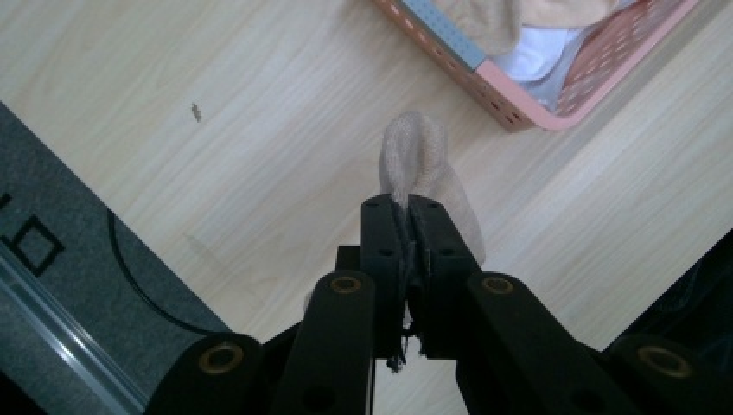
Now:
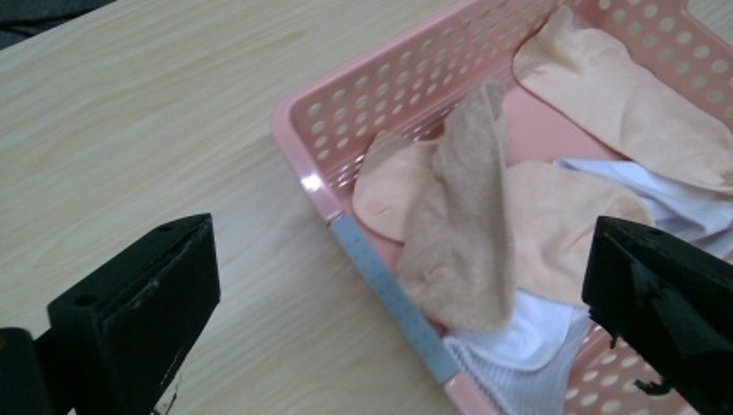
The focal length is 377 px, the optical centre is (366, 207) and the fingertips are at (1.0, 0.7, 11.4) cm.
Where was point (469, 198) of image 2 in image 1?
out of view
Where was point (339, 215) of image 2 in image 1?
out of view
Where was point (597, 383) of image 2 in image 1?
[581, 80]
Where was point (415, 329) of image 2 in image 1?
[454, 37]
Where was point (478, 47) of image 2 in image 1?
out of view
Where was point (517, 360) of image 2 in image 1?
[527, 75]
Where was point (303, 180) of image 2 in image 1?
out of view
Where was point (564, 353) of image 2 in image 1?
[561, 67]
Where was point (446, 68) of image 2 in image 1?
out of view
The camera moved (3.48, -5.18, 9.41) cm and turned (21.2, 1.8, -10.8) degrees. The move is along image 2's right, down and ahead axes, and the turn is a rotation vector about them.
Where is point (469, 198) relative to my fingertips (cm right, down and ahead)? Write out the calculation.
Match in image 1: out of view, so can't triangulate
Depth: about 21.7 cm
Right of the camera = (x - centre x) * depth / focal length = (469 - 366) * 21.7 / 377 = 5.9 cm
Down from the camera = (y - centre y) * depth / focal length = (198 - 207) * 21.7 / 377 = -0.5 cm
From the fingertips = (right, down, depth) - fingertips = (5.9, -0.5, 21.7) - (1.0, 0.7, 11.4) = (4.9, -1.2, 10.3) cm
Would the fingertips close on that exact spot? no
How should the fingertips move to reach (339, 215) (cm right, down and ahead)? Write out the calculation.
Match in image 1: out of view, so can't triangulate
Depth: about 16.4 cm
Right of the camera = (x - centre x) * depth / focal length = (339 - 366) * 16.4 / 377 = -1.2 cm
Down from the camera = (y - centre y) * depth / focal length = (215 - 207) * 16.4 / 377 = 0.3 cm
From the fingertips = (right, down, depth) - fingertips = (-1.2, 0.3, 16.4) - (1.0, 0.7, 11.4) = (-2.2, -0.4, 5.0) cm
Would the fingertips close on that exact spot? no
